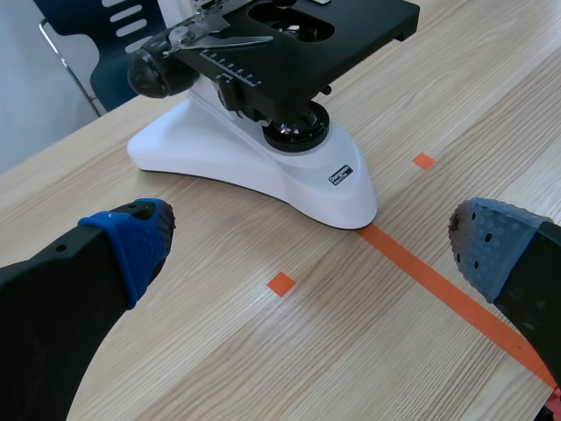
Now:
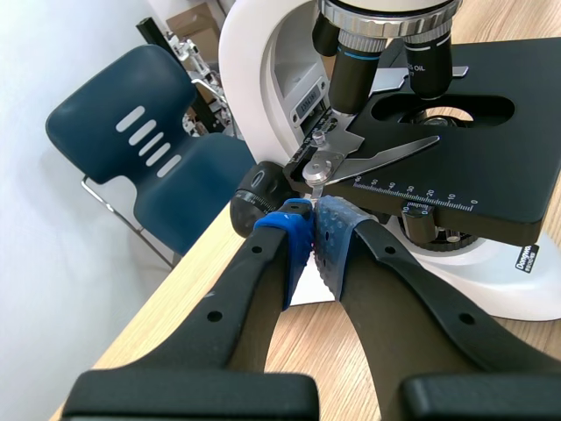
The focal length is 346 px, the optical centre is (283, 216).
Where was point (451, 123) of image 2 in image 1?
[300, 37]
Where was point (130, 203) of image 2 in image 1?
[90, 69]
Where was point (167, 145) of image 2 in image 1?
[144, 21]
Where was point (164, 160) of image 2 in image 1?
[136, 36]
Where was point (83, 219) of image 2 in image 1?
[34, 65]
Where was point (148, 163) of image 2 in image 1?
[118, 33]
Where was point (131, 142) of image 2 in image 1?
[105, 4]
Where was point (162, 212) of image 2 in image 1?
[119, 88]
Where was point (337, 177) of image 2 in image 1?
[192, 45]
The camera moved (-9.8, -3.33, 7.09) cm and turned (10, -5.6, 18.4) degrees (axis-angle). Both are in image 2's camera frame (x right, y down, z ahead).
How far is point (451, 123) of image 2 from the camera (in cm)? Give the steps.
Same point in image 1: (300, 37)
Lens distortion: small
With the camera's turn undone = (300, 37) rotated by (-10, 5.6, -18.4) degrees = (287, 105)
Parallax in x = 287 - 451 = -164 px
Pixels from centre = 287 - 283 = 4 px
Depth = (focal length * move right - pixels from centre * move ahead) / parallax = (346 * (-9.8) - 4 * 7.09) / (-164) = (-3390.8 - 28.36) / (-164) = -3419.16 / (-164) = 20.8 cm
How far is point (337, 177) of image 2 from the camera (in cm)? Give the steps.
Same point in image 1: (192, 45)
Lens distortion: small
With the camera's turn undone = (192, 45) rotated by (-10, 5.6, -18.4) degrees = (195, 146)
Parallax in x = 195 - 337 = -142 px
Pixels from centre = 195 - 283 = -88 px
Depth = (focal length * move right - pixels from centre * move ahead) / parallax = (346 * (-9.8) - (-88) * 7.09) / (-142) = (-3390.8 - (-623.92)) / (-142) = -2766.88 / (-142) = 19.5 cm
